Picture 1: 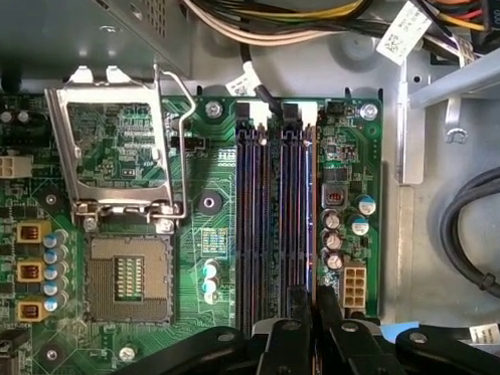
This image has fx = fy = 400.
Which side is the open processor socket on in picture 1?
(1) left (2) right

1

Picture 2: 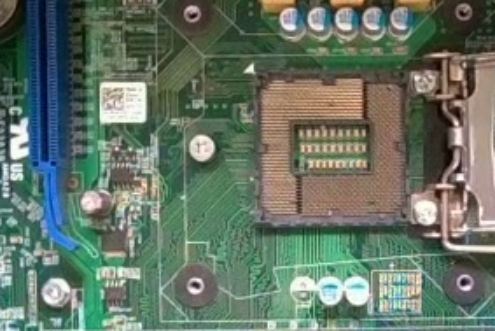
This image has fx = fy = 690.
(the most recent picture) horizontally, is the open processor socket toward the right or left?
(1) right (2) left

1

